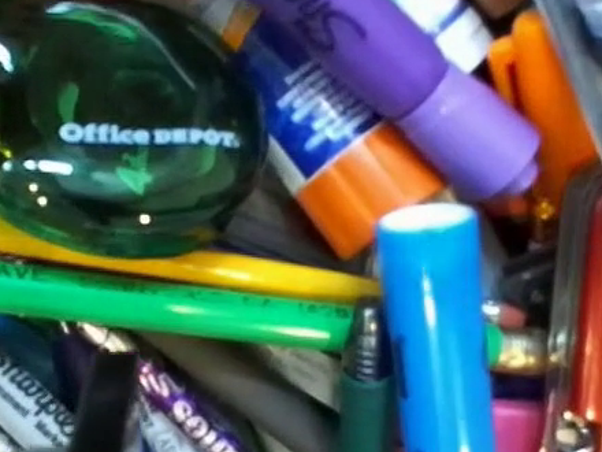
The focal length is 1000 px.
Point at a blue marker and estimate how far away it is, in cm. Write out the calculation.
Location: (427, 234)
Endpoints: (399, 412), (489, 404)
Size in the image = √((489 − 399)² + (412 − 404)²) = 90 px
Physical size ≈ 1.6 cm
Distance from the camera = focal length × physical size ÷ size in the image = 1000 × 1.6 ÷ 90 = 17.8 cm
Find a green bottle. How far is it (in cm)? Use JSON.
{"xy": [99, 136], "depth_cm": 16.8}
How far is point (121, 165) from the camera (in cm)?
16.9
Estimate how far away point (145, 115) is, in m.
0.17
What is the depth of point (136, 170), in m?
0.17
